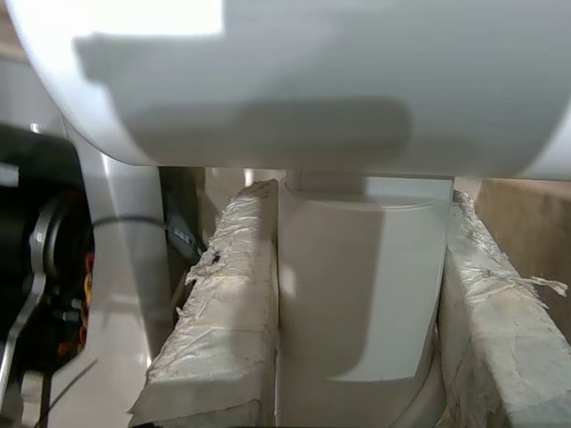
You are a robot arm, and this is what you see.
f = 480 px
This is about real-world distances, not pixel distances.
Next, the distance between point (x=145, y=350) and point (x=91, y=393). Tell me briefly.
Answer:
About 10.2 cm.
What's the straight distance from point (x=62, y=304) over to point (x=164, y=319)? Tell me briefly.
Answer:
Looks like 14.6 cm.
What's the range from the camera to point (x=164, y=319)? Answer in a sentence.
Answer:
It's about 64.8 cm away.
